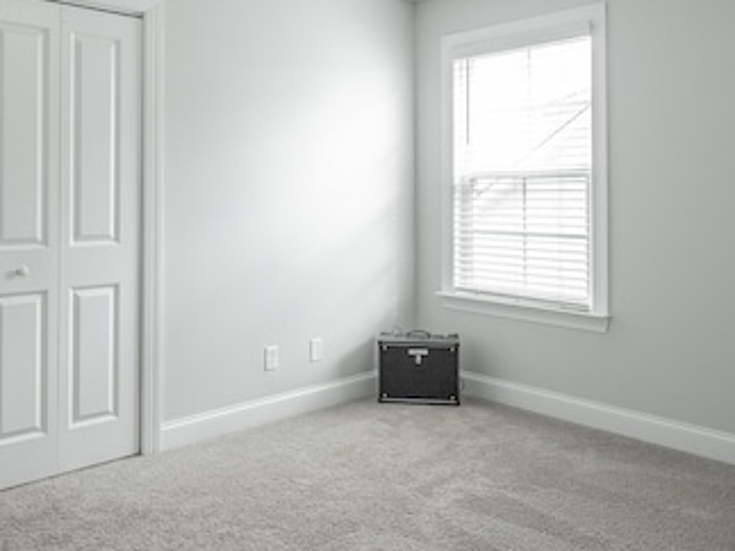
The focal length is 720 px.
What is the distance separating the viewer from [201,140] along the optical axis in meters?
3.66

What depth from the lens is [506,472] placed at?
11.1ft

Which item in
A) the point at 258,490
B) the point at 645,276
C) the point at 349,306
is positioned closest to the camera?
the point at 258,490

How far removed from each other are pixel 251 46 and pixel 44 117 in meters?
1.23

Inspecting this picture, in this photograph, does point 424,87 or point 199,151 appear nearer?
point 199,151

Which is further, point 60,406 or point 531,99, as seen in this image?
point 531,99

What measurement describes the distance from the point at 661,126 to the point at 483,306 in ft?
4.95

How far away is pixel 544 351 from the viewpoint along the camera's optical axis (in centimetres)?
427

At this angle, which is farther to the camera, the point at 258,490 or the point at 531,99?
the point at 531,99

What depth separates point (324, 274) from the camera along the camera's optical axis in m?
4.37

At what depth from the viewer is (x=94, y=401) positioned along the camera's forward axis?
11.1ft

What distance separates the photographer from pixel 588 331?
4062mm

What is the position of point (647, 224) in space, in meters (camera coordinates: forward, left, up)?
(3.80, -1.45, 0.28)

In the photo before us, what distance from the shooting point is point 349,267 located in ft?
14.8

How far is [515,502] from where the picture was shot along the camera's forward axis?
10.1 ft

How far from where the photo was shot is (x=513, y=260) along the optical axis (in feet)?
14.6

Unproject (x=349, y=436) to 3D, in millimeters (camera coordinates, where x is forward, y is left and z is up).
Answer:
(3882, 102, -837)

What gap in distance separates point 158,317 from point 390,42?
2.38m

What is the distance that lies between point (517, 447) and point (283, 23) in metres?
2.62

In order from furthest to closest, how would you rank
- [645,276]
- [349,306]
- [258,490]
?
1. [349,306]
2. [645,276]
3. [258,490]

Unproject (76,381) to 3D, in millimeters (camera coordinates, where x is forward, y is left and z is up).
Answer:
(3323, 1351, -483)

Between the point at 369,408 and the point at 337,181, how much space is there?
1.39m

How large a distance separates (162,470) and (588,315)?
2353 mm
